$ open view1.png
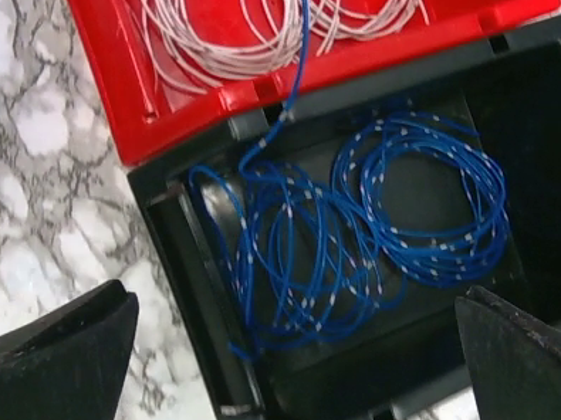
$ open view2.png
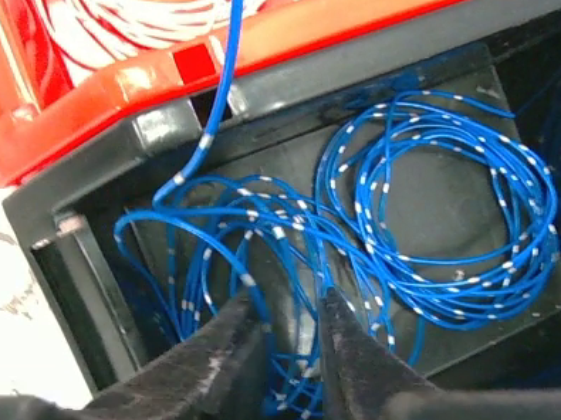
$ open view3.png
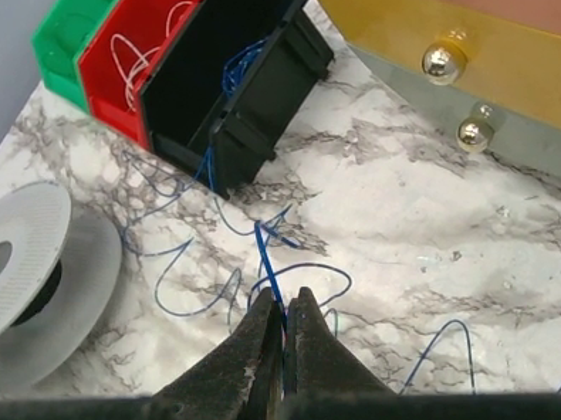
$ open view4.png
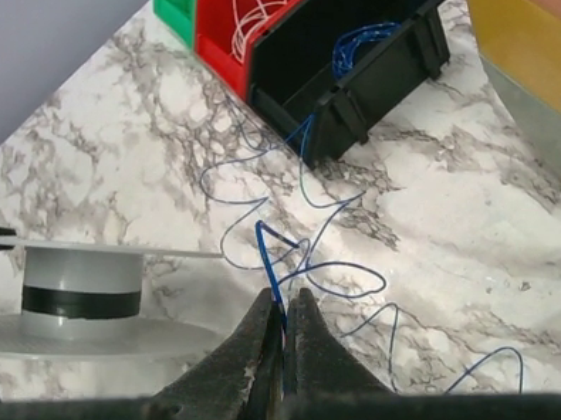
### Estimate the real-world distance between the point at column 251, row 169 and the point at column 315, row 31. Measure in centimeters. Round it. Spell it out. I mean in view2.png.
eight centimetres

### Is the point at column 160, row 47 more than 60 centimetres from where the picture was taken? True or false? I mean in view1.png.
false

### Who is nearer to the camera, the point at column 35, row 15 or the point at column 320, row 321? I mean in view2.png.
the point at column 320, row 321

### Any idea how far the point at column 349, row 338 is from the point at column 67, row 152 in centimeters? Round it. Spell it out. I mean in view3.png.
forty-five centimetres

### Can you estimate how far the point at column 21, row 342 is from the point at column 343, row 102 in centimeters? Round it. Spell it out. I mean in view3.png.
thirty-eight centimetres

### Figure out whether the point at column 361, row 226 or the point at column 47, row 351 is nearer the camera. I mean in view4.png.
the point at column 47, row 351

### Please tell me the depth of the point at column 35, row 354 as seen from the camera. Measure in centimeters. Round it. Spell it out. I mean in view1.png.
ten centimetres

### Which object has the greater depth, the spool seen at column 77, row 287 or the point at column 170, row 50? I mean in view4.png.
the point at column 170, row 50

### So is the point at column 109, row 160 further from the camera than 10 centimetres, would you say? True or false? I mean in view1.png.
true

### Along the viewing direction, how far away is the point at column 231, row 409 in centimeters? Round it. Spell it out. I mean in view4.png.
seven centimetres

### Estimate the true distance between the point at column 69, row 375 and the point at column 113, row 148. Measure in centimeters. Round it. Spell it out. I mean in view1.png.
sixteen centimetres

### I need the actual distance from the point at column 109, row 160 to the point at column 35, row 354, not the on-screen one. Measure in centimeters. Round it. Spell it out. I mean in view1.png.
seventeen centimetres

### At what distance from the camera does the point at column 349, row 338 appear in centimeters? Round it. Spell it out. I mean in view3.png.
forty-one centimetres

